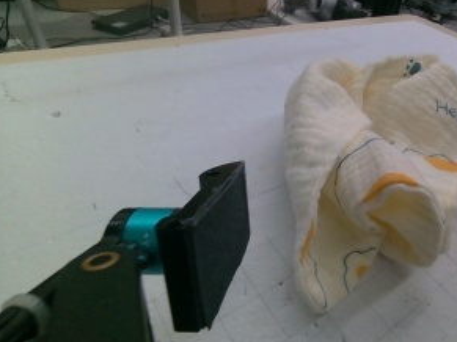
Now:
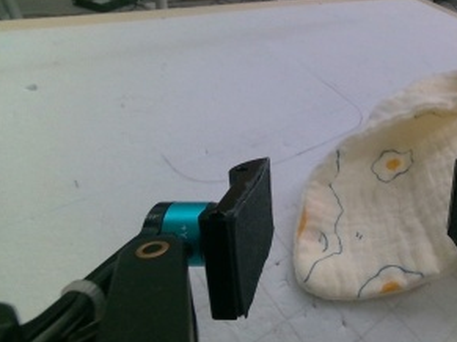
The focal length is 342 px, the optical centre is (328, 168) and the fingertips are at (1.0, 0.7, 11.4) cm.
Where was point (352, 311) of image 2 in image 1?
[352, 330]
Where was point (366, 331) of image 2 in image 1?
out of view
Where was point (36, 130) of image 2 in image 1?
[59, 155]
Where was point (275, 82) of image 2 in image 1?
[282, 106]
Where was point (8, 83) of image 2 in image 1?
[35, 111]
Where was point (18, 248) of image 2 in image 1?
[40, 267]
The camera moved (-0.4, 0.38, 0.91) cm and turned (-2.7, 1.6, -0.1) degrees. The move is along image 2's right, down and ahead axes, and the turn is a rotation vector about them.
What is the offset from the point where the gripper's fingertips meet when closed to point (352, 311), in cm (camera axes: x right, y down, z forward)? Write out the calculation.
In image 1: (352, 330)
Lens distortion: small
With the camera's turn undone = (352, 330) rotated by (2.7, -1.6, 0.1) degrees = (342, 310)
Disparity in x = 342 - 352 = -10 px
Pixels from centre = 342 - 328 = 14 px
Depth = (focal length * move right - pixels from centre * move ahead) / disparity = (342 * (-0.4) - 14 * 0.91) / (-10) = (-136.8 - 12.74) / (-10) = -149.54 / (-10) = 15.0 cm
Right of the camera = (x - centre x) * depth / focal length = (352 - 328) * 15.0 / 342 = 1.1 cm
Down from the camera = (y - centre y) * depth / focal length = (311 - 168) * 15.0 / 342 = 6.3 cm
From the fingertips = (right, down, depth) - fingertips = (1.1, 6.3, 15.0) - (1.0, 0.7, 11.4) = (0.1, 5.6, 3.6) cm
Would the fingertips close on that exact spot? no
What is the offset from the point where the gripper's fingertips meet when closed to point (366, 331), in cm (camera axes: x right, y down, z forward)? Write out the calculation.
In image 1: out of view, so can't triangulate
Estimated depth ~ 14.2 cm
Right of the camera = (x - centre x) * depth / focal length = (366 - 328) * 14.2 / 342 = 1.6 cm
Down from the camera = (y - centre y) * depth / focal length = (331 - 168) * 14.2 / 342 = 6.8 cm
From the fingertips = (right, down, depth) - fingertips = (1.6, 6.8, 14.2) - (1.0, 0.7, 11.4) = (0.6, 6.1, 2.8) cm
Would the fingertips close on that exact spot? no
